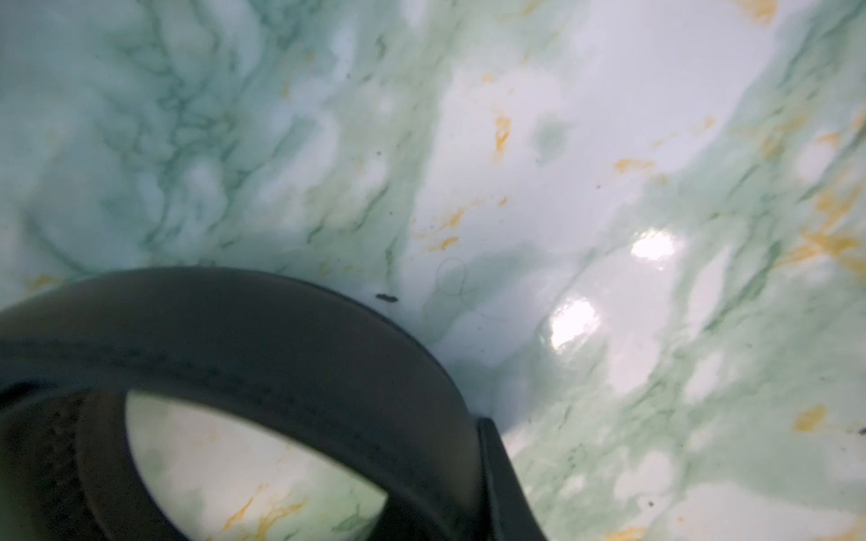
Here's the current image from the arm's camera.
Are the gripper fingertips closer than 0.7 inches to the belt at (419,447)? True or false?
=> False.
